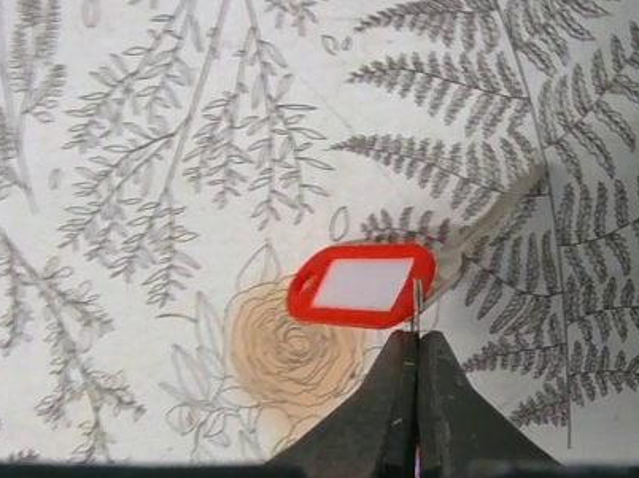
### Could a parallel gripper set to 49 mm close around the red-tagged key located at (x=352, y=289)?
A: Yes
B: No
A

### Depth reading at the red-tagged key located at (x=352, y=289)?
A: 176 mm
B: 266 mm
C: 402 mm
D: 608 mm
A

